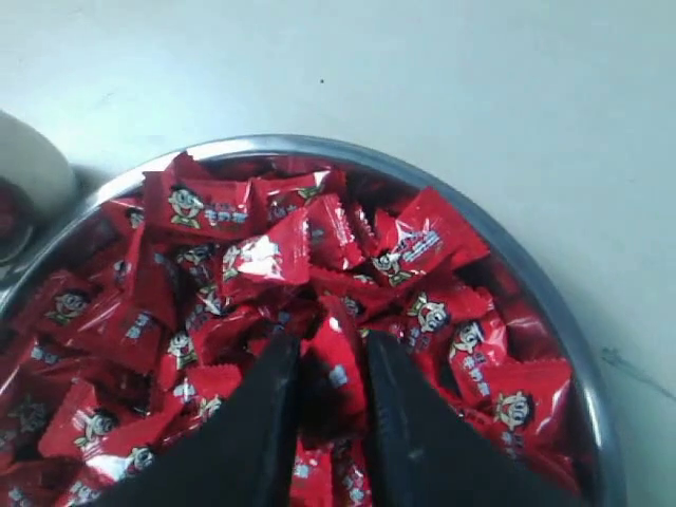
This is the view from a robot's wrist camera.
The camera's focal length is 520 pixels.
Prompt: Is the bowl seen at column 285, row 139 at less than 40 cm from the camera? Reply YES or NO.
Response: YES.

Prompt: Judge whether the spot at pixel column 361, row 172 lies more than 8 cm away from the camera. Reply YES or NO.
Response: YES.

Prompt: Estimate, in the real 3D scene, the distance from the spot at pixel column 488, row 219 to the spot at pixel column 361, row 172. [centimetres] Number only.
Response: 4.7

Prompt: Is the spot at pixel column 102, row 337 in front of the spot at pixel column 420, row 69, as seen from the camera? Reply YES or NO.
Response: YES.

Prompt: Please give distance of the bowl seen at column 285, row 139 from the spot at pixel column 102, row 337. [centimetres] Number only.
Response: 9.8

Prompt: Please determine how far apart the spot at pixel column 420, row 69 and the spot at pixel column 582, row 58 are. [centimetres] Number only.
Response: 6.6

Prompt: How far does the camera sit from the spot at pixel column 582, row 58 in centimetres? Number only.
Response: 21.8

